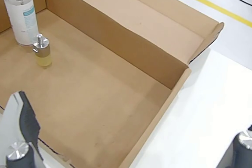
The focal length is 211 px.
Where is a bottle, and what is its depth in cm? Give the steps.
Pixel: (19, 8)
Endpoints: (5, 6), (33, 1)
Span in pixels = sqrt((33 - 5)^2 + (6 - 1)^2) = 28 px
Physical span ≈ 4.1 cm
Depth = focal length * physical span / span in pixels = 211 * 4.1 / 28 = 30.9 cm
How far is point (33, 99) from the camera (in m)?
0.321
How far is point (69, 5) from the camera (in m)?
0.406
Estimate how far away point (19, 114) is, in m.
0.096
